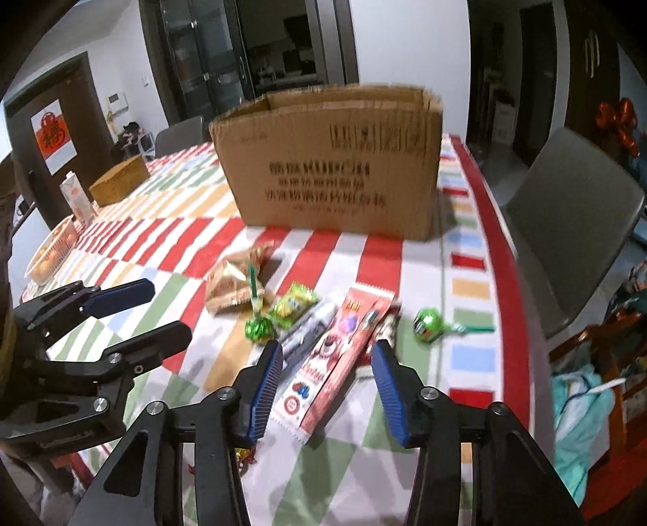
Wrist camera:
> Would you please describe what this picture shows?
Black robotic grippers with blue tips reach toward wrapped snacks and green lollipops on a table with a colourful striped and checked cloth, with a large box behind them and grey chairs nearby.
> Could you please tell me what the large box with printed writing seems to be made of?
Brown corrugated cardboard
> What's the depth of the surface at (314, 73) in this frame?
~2593 mm
